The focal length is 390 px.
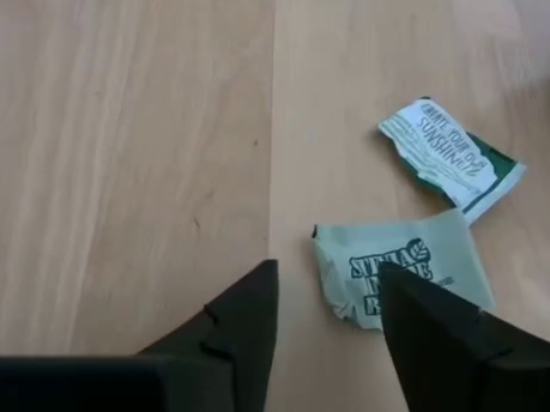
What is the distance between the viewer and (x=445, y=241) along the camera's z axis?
0.127 meters

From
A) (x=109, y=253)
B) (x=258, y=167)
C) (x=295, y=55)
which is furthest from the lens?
(x=295, y=55)

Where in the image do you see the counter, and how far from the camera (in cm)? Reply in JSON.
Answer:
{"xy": [82, 135], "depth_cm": 10.6}

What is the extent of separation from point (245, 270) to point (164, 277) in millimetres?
22

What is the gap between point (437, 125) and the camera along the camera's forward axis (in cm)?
14.2

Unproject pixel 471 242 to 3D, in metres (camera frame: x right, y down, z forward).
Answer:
(0.067, 0.012, 0.130)

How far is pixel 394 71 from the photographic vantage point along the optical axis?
16.0cm

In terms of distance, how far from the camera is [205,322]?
0.070 meters

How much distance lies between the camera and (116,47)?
0.393 ft

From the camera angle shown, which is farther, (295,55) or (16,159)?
(295,55)

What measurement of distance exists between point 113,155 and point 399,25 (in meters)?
0.136

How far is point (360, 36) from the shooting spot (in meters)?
0.160

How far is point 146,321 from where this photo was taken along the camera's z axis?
96mm

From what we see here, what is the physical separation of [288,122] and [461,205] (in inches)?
2.62

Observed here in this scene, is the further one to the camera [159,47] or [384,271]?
[159,47]

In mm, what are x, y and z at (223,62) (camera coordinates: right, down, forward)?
(-17, -48, 131)

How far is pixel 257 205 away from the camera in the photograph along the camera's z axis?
0.117m

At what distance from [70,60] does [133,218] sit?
0.051 meters
